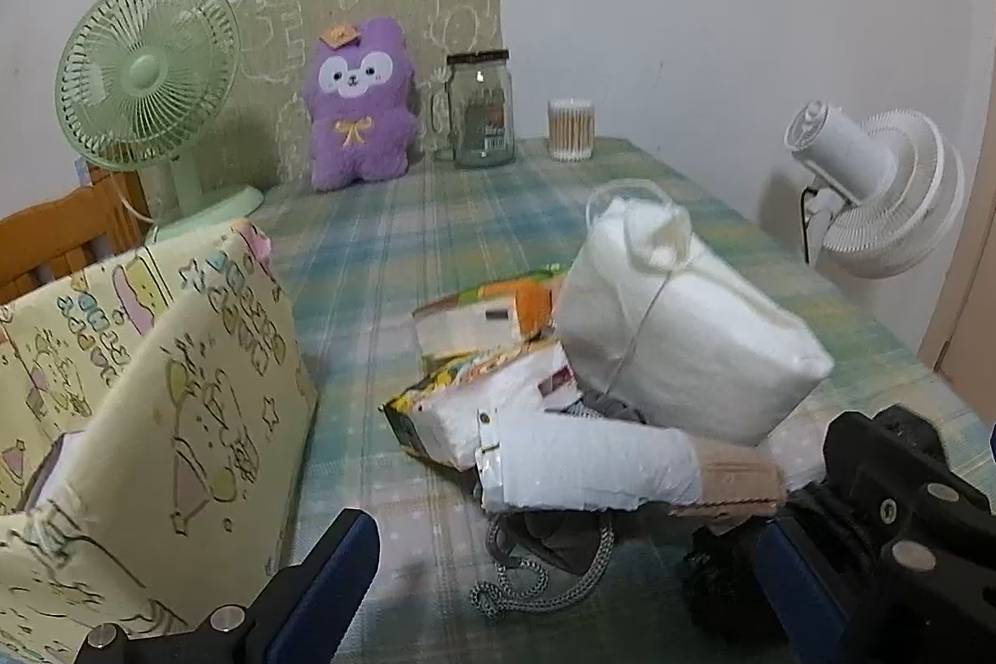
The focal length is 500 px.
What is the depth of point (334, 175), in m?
0.51
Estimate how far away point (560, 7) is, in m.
0.54
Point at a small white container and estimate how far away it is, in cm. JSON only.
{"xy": [569, 117], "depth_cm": 52.7}
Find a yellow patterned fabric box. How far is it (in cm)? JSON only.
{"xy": [161, 528], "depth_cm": 8.5}
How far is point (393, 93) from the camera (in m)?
0.49
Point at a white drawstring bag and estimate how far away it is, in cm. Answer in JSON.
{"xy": [661, 326], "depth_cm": 15.3}
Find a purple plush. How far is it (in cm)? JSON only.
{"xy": [356, 83], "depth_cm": 46.7}
